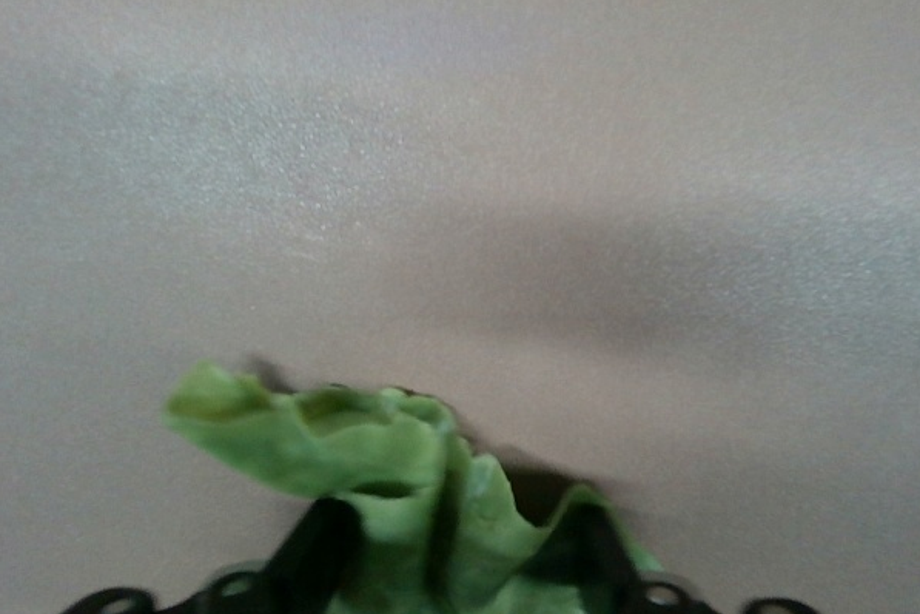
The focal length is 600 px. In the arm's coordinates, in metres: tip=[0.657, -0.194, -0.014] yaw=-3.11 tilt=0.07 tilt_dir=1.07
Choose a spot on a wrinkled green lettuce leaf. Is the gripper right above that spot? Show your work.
Wrinkled green lettuce leaf: at (409, 539)
Spot straight below the gripper: (460, 547)
Error right in the image ≈ -0.008 m
Error up in the image ≈ 0.019 m
Image right, in the arm's axes = (cos(yaw), sin(yaw)) = (cos(-3.11), sin(-3.11)) = (-1.000, -0.032)
Image up, in the arm's axes = (-sin(yaw), cos(yaw)) = (0.032, -1.000)
Move = error right * image right + error up * image up = -0.008 * (-1.000, -0.032) + 0.019 * (0.032, -1.000) = (0.009, -0.019) m
Target = tip + move = (0.657, -0.194) + (0.009, -0.019) = (0.666, -0.213) m
Length of the move = sqrt(0.009^2 + (-0.019)^2) = 0.021 m
Lined up (within 0.02 m)? 0.021 >= 0.02, so no
